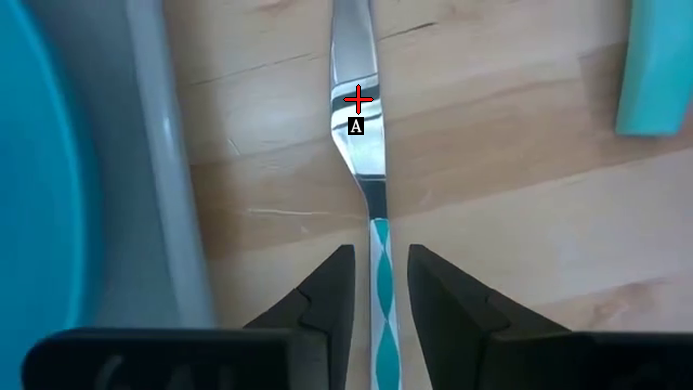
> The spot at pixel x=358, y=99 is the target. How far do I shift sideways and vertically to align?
7 mm to the left; 44 mm up.
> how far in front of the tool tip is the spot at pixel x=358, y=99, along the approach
~36 mm.
